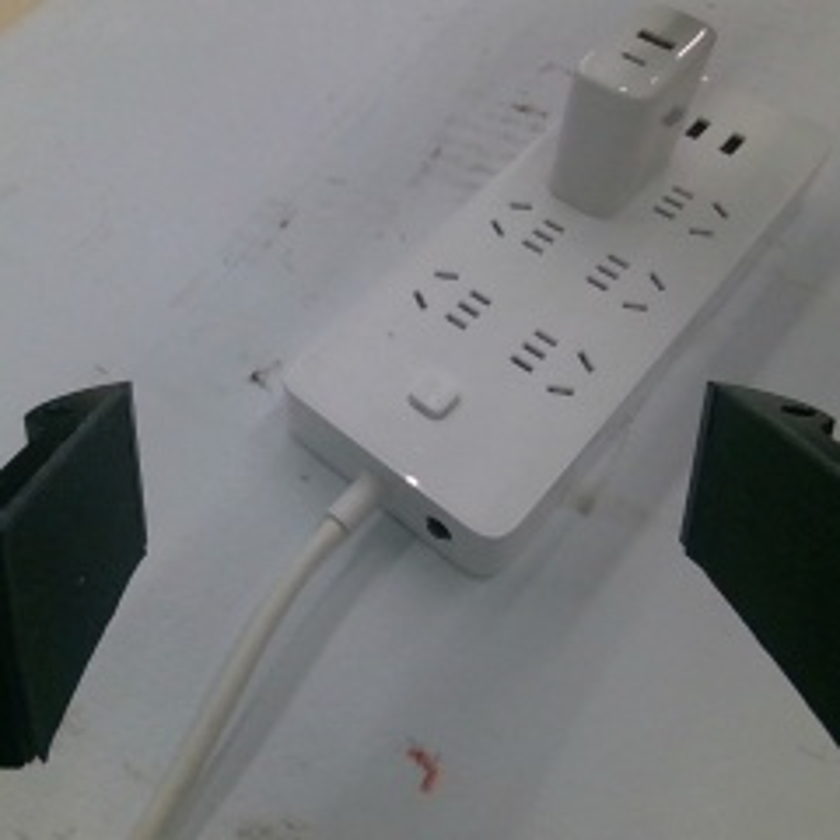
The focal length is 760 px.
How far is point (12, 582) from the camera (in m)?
0.072
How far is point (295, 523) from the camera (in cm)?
24.2
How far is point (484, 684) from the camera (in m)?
0.214
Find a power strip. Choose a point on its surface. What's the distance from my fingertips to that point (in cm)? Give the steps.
Where the fingertips would meet: at (411, 470), depth ≈ 11.4 cm
Power strip: at (463, 390), depth ≈ 23.0 cm
Forward = object depth - fingertip depth = 23.0 - 11.4 = 11.6 cm
Right of the fingertips ≈ 2.6 cm
Down from the fingertips ≈ -1.7 cm
Straight-line distance = √(forward² + right² + down²) = √(11.6² + 2.6² + (-1.7)²) = 12.0 cm
